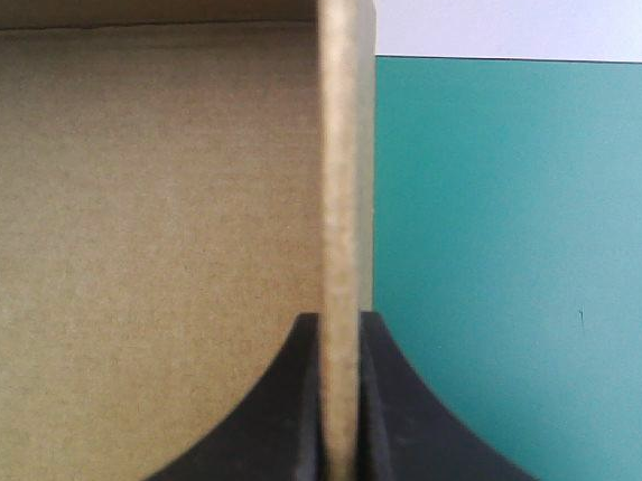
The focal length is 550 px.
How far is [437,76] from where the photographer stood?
50.3 centimetres

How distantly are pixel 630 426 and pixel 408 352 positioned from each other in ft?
0.47

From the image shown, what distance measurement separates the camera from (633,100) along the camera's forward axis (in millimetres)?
417

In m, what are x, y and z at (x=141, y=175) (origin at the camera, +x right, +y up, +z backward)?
(-0.054, 0.020, -0.169)

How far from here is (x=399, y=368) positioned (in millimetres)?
95

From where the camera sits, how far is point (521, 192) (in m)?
0.42

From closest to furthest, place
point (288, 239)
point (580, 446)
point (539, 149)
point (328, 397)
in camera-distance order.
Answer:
point (328, 397), point (288, 239), point (580, 446), point (539, 149)

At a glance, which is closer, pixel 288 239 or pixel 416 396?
pixel 416 396

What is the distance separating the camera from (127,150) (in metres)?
0.17

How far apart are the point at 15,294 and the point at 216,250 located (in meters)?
0.07

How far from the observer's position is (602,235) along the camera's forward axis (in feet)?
1.27

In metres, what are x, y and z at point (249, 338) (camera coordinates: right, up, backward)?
(-0.022, -0.030, -0.172)

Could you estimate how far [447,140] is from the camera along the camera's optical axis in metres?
0.47

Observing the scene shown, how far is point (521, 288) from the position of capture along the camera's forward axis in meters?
0.40

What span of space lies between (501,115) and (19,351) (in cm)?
39.7

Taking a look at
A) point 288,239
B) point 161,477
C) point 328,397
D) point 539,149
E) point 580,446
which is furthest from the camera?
point 539,149

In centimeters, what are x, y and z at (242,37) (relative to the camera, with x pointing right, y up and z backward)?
(-2.3, 5.9, -15.8)

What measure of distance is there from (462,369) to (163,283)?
0.895 ft

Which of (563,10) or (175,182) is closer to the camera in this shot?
(175,182)

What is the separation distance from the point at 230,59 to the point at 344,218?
0.10 metres

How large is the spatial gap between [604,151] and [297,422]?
0.41m

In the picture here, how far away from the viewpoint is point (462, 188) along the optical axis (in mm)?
449
